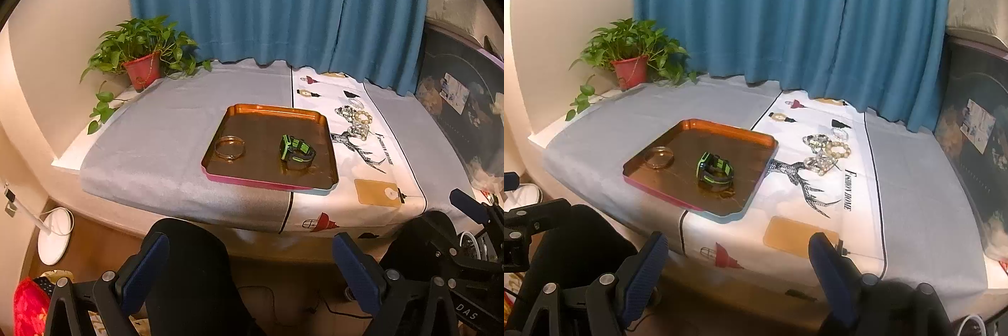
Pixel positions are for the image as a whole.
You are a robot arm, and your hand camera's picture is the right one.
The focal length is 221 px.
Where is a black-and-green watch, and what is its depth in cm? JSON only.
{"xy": [714, 171], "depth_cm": 39.3}
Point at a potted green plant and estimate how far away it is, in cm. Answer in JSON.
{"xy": [632, 70], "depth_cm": 69.3}
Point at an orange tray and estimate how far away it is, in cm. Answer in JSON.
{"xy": [728, 130], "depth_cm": 52.3}
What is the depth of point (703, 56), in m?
0.84
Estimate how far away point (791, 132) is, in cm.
54.7
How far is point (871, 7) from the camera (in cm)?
46.8
